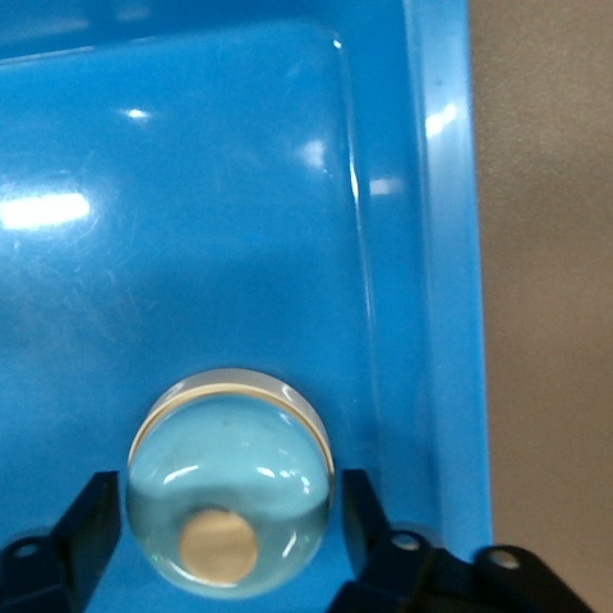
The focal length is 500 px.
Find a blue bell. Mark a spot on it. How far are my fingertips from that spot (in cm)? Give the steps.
Where the fingertips would meet: pixel (229, 488), depth ~ 16.4 cm
Blue bell: pixel (230, 480), depth ~ 12.9 cm
Ahead = object depth - fingertip depth = 12.9 - 16.4 = -3.5 cm
Right of the fingertips ~ 0.3 cm
Down from the fingertips ~ -1.5 cm
Straight-line distance = sqrt(ahead**2 + right**2 + down**2) = sqrt((-3.5)**2 + 0.3**2 + (-1.5)**2) = 3.8 cm
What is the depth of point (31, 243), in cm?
15.2
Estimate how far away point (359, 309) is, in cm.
15.1
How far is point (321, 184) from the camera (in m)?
0.145
